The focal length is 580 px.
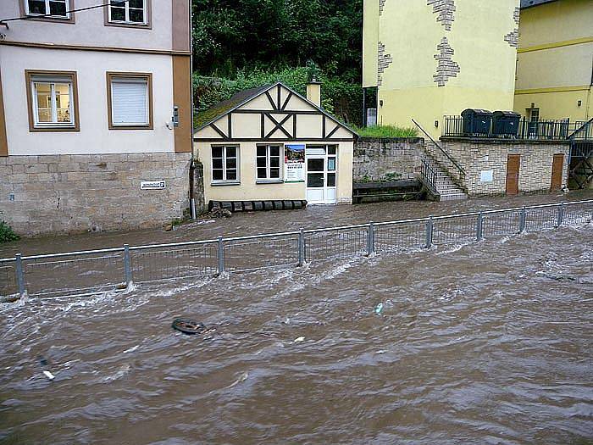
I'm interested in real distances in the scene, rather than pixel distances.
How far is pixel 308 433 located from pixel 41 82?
12.7 m

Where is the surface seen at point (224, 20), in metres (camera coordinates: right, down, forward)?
(-3.67, -10.21, 29.61)

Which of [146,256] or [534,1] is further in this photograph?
[534,1]

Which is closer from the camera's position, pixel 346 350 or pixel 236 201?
pixel 346 350

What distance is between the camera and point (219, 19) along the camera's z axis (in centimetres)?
2958

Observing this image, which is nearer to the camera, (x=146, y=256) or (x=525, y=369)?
(x=525, y=369)

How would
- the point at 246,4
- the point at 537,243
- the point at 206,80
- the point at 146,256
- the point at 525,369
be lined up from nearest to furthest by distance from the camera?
the point at 525,369 < the point at 146,256 < the point at 537,243 < the point at 206,80 < the point at 246,4

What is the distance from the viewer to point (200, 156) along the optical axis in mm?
18656

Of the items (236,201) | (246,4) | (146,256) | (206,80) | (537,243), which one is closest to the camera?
(146,256)

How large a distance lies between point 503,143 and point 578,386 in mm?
18728

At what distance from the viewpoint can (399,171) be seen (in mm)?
23328

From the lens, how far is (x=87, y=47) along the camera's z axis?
49.9ft

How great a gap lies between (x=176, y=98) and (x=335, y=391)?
11.7 metres

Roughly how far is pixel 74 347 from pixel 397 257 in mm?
7045

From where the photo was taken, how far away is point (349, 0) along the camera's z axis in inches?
1415

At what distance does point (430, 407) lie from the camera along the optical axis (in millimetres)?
6477

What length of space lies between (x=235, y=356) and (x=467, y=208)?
1514 centimetres

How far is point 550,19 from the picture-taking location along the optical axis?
30172mm

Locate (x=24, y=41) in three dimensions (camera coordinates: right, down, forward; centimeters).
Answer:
(-678, -452, 1459)

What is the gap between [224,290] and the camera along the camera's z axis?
1033cm

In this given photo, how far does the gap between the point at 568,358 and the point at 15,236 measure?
13223 mm

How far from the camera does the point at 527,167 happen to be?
25.2 m

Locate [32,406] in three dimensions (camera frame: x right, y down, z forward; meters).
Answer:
(-2.91, 2.03, 6.45)
